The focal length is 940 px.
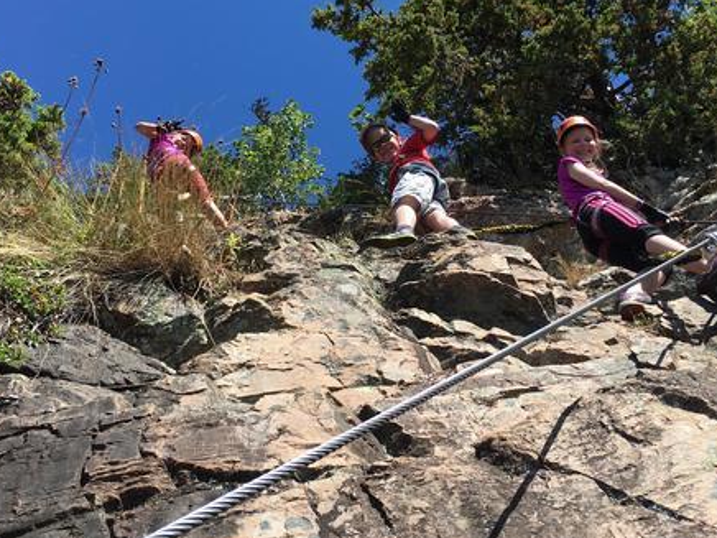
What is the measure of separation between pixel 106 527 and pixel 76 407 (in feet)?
3.01

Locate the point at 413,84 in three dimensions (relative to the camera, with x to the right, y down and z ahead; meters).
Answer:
(0.66, -2.21, 11.09)

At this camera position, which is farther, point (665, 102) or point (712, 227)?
point (665, 102)

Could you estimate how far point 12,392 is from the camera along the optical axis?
4.56 metres

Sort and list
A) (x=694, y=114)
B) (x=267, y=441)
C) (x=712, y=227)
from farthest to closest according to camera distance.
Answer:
(x=694, y=114) → (x=712, y=227) → (x=267, y=441)

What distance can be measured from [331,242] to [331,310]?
1585mm

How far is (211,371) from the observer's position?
4.90 meters

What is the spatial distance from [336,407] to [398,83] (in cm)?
722

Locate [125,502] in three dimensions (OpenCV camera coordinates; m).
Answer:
(-0.89, 0.90, 3.66)

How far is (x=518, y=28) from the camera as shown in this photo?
11.4 m

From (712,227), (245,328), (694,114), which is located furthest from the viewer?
(694,114)

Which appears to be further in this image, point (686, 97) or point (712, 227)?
point (686, 97)

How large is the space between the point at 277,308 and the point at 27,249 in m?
1.55

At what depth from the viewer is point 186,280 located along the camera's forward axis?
5.95 meters

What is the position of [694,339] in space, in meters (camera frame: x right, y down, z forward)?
(1.96, 0.41, 5.46)

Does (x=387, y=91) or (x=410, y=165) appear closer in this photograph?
(x=410, y=165)

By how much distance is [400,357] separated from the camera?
5178 mm

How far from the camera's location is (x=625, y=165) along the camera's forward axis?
34.0ft

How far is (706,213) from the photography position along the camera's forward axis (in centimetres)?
878

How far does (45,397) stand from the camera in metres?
4.55

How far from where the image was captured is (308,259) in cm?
648

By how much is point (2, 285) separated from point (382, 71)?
23.2 feet

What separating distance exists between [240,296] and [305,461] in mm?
3035
